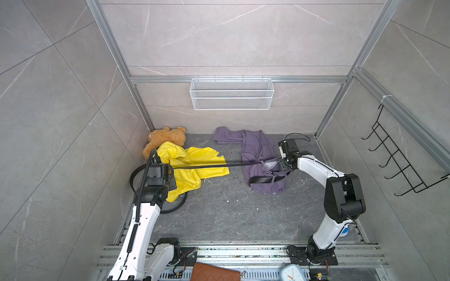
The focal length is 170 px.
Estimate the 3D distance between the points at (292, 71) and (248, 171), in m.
0.601
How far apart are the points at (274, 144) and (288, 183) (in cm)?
29.9
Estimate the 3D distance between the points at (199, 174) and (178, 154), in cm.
17.5
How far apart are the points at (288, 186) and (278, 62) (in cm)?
66.8
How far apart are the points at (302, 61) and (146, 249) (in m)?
1.023
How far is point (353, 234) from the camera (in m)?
0.817
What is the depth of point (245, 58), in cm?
85.7
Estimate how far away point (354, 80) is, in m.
0.924
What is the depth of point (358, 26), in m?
0.764
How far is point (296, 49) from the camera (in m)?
0.835
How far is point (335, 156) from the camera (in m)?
1.095
